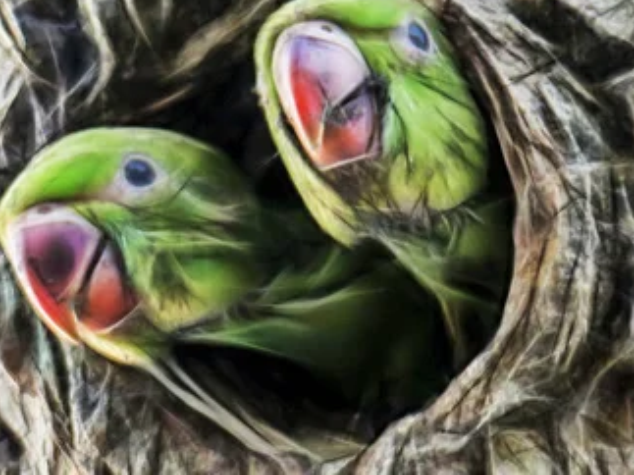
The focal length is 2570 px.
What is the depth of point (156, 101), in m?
0.442
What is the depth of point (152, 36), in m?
0.441
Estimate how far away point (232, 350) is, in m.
0.444
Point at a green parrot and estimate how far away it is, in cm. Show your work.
Pixel: (211, 281)
Edges: (6, 191), (442, 383)
Size in the image = √((442 - 6)² + (383 - 191)²) = 476 px
Real size ≈ 8.0 cm
Distance = focal length × real size / size in the image = 2570 × 8.0 / 476 = 43.2 cm
